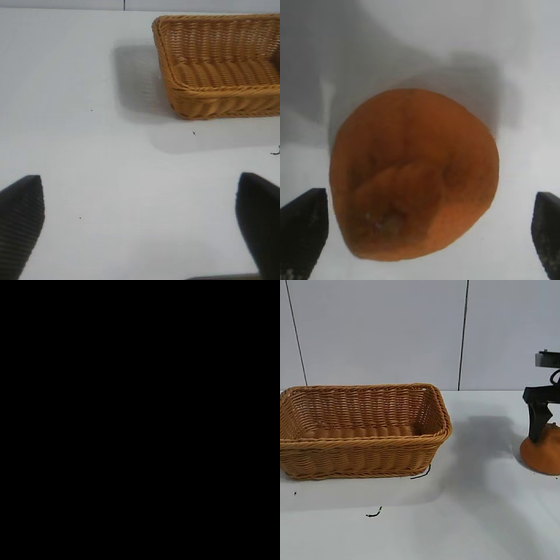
camera to the spot at pixel (523, 210) distance pls
Measure in centimeters.
Approx. 18 cm.
Which is farther away in this picture, the spot at pixel (446, 11) or the spot at pixel (528, 200)?
The spot at pixel (528, 200).
The orange at (415, 175) and the spot at pixel (453, 42): which of them is farther from the lens?
The spot at pixel (453, 42).
Using depth, how far is the orange at (415, 175) from the spot at pixel (526, 210)? Measure in centimeters.
Approx. 10 cm.
